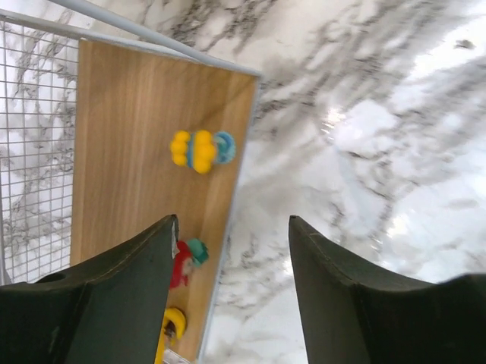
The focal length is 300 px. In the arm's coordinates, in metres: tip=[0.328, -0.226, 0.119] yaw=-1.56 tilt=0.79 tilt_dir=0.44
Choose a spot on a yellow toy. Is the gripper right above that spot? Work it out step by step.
Yellow toy: pixel (175, 322)
Where the gripper would land: (286, 188)
Gap right in the image ~ -0.101 m
Gap up in the image ~ -0.134 m
Image right, in the arm's axes = (cos(yaw), sin(yaw)) = (cos(-1.56), sin(-1.56)) = (0.011, -1.000)
Image up, in the arm's axes = (-sin(yaw), cos(yaw)) = (1.000, 0.011)
Move = gap right * image right + gap up * image up = -0.101 * (0.011, -1.000) + (-0.134) * (1.000, 0.011) = (-0.135, 0.100) m
Goal = tip + move = (0.328, -0.226) + (-0.135, 0.100) = (0.193, -0.126) m
Distance to move = sqrt((-0.135)**2 + 0.100**2) = 0.168 m
Lined up (within 0.02 m)? 0.168 >= 0.02, so no
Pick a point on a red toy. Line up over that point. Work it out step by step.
Red toy: pixel (183, 261)
Where the gripper would land: (286, 188)
Gap right in the image ~ -0.071 m
Gap up in the image ~ -0.056 m
Image right, in the arm's axes = (cos(yaw), sin(yaw)) = (cos(-1.56), sin(-1.56)) = (0.011, -1.000)
Image up, in the arm's axes = (-sin(yaw), cos(yaw)) = (1.000, 0.011)
Move = gap right * image right + gap up * image up = -0.071 * (0.011, -1.000) + (-0.056) * (1.000, 0.011) = (-0.057, 0.070) m
Goal = tip + move = (0.328, -0.226) + (-0.057, 0.070) = (0.271, -0.156) m
Distance to move = sqrt((-0.057)**2 + 0.070**2) = 0.090 m
Lined up before the move (within 0.02 m)? 0.090 >= 0.02, so no
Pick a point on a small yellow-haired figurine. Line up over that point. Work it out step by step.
Small yellow-haired figurine: pixel (200, 149)
Where the gripper would land: (286, 188)
Gap right in the image ~ -0.044 m
Gap up in the image ~ 0.033 m
Image right, in the arm's axes = (cos(yaw), sin(yaw)) = (cos(-1.56), sin(-1.56)) = (0.011, -1.000)
Image up, in the arm's axes = (-sin(yaw), cos(yaw)) = (1.000, 0.011)
Move = gap right * image right + gap up * image up = -0.044 * (0.011, -1.000) + 0.033 * (1.000, 0.011) = (0.033, 0.044) m
Goal = tip + move = (0.328, -0.226) + (0.033, 0.044) = (0.361, -0.182) m
Distance to move = sqrt(0.033**2 + 0.044**2) = 0.055 m
Lined up before the move (within 0.02 m)? 0.055 >= 0.02, so no
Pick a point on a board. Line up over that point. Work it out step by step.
Board: pixel (139, 96)
Where the gripper would land: (286, 188)
Gap right in the image ~ -0.134 m
Gap up in the image ~ 0.078 m
Image right, in the arm's axes = (cos(yaw), sin(yaw)) = (cos(-1.56), sin(-1.56)) = (0.011, -1.000)
Image up, in the arm's axes = (-sin(yaw), cos(yaw)) = (1.000, 0.011)
Move = gap right * image right + gap up * image up = -0.134 * (0.011, -1.000) + 0.078 * (1.000, 0.011) = (0.077, 0.135) m
Goal = tip + move = (0.328, -0.226) + (0.077, 0.135) = (0.405, -0.091) m
Distance to move = sqrt(0.077**2 + 0.135**2) = 0.155 m
Lined up before the move (within 0.02 m)? 0.155 >= 0.02, so no
